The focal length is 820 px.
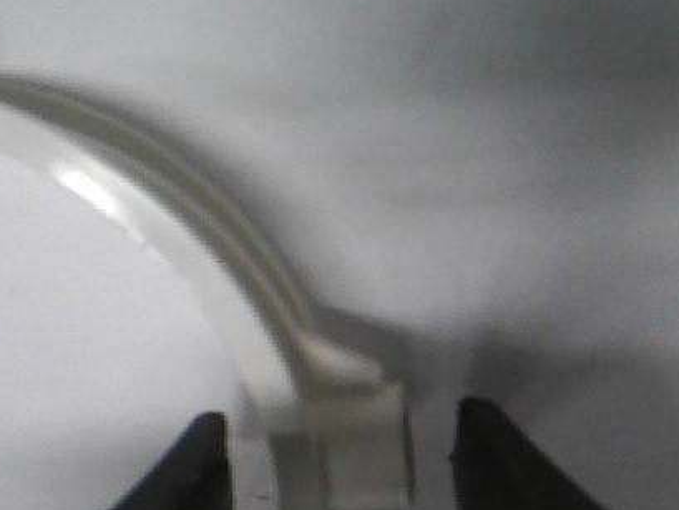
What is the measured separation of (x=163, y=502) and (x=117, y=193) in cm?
4.0

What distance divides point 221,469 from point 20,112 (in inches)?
2.06

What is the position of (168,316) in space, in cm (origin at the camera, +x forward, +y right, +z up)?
(12.8, -2.7, -1.0)

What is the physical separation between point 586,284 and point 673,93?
30 millimetres

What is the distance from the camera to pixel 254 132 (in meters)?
0.121

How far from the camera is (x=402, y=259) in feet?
0.402

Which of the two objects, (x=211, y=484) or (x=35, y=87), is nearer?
(x=211, y=484)

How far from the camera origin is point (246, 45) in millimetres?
119

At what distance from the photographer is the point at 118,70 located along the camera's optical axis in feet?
0.395

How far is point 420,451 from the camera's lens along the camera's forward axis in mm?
127

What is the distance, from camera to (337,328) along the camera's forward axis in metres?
0.125

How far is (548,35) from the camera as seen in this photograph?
0.115 metres

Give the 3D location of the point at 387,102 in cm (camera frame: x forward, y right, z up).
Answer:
(11.8, 0.7, 2.2)

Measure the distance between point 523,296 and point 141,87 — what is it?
6.5 centimetres

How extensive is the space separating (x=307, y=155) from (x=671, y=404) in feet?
0.216

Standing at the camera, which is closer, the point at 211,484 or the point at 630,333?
the point at 211,484

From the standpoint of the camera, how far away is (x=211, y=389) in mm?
130

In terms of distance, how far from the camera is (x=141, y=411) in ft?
0.431

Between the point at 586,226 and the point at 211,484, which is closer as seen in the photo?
the point at 211,484

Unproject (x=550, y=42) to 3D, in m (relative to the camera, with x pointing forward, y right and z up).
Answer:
(0.115, 0.030, 0.030)

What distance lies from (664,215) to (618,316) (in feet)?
0.053
